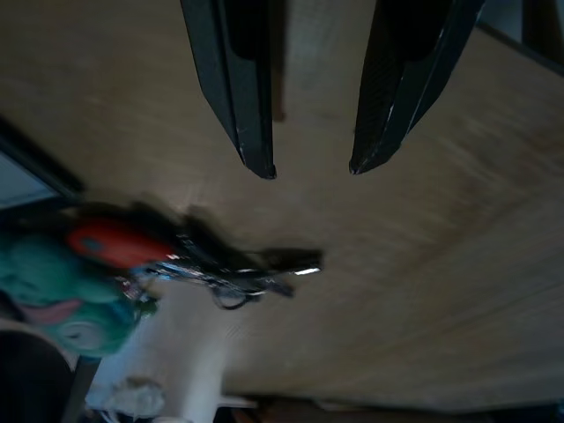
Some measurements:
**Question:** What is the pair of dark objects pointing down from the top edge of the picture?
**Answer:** They are the two black fingers of a gripper.

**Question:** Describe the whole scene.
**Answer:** A dim, slightly blurry view shows an open black gripper over a brownish surface. At the lower left there is a cluster of items, including a teal object with a pink patch, something red, and dark and shiny metallic pieces. Much of the right side of the surface is bare.

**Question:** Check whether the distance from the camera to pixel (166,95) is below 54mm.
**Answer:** no

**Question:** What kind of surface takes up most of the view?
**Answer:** A plain brownish, wood-like surface

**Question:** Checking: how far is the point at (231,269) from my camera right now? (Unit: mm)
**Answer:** 207

